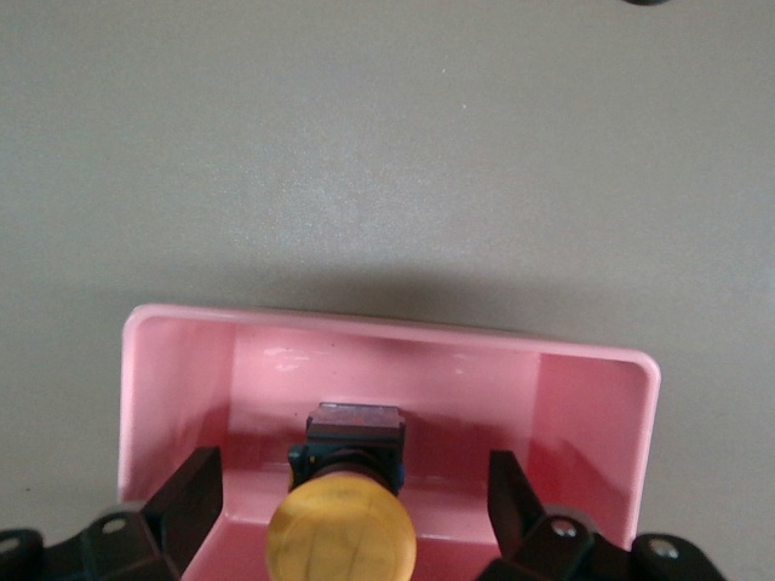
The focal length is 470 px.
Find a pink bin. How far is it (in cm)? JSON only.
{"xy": [233, 380], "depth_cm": 19.3}
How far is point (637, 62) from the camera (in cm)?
18.8
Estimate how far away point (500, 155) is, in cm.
18.9
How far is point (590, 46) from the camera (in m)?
0.187
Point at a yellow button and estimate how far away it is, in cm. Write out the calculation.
Location: (340, 529)
Opposite edges: (269, 527), (413, 527)
Size in pixels = 413 − 269 = 144 px
Actual size ≈ 3.7 cm
Depth = focal length × actual size ÷ size in pixels = 470 × 3.7 ÷ 144 = 12.1 cm
